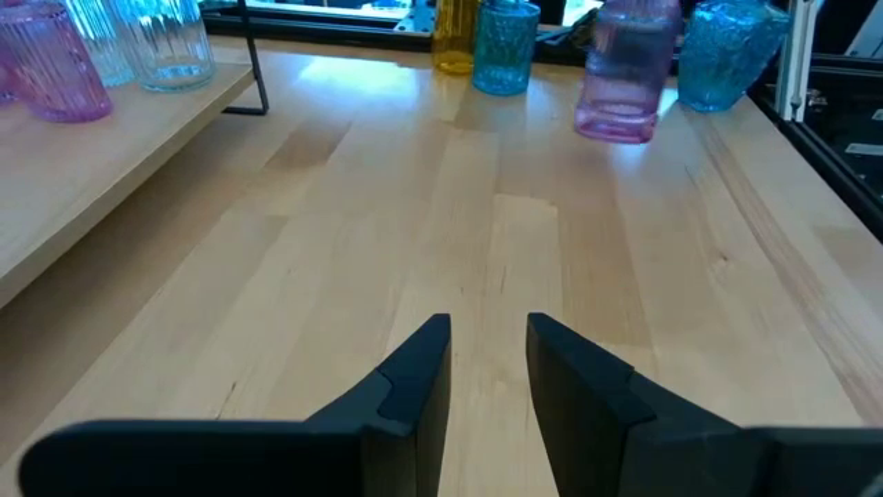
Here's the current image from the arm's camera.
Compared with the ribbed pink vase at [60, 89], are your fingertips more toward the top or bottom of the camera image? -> Bottom
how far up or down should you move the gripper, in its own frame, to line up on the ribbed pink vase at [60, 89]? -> 2.3 inches up
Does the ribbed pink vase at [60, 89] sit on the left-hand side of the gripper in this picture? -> Yes
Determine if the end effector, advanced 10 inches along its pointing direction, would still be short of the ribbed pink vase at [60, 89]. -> No
